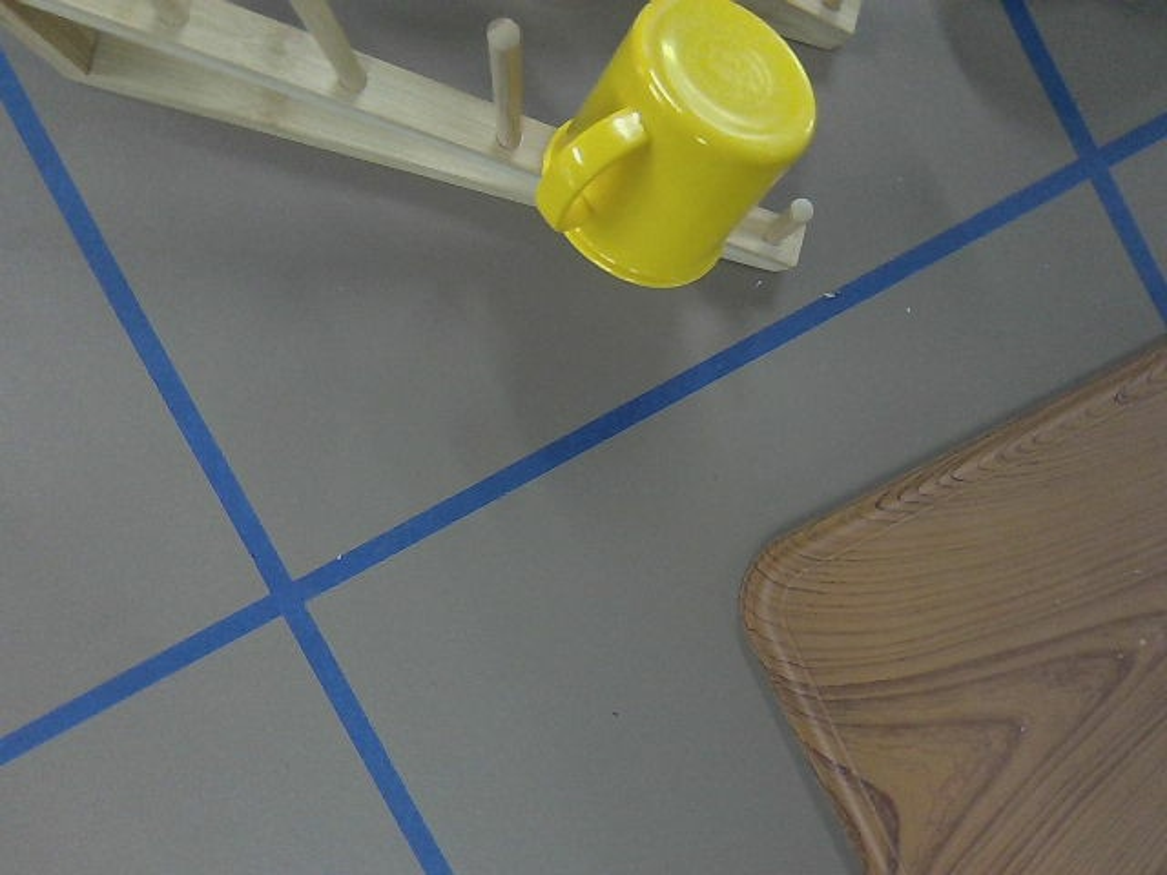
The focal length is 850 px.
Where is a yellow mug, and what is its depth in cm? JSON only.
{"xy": [695, 119], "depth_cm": 24.8}
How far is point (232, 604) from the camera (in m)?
0.353
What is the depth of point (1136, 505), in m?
0.365
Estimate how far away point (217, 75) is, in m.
0.338
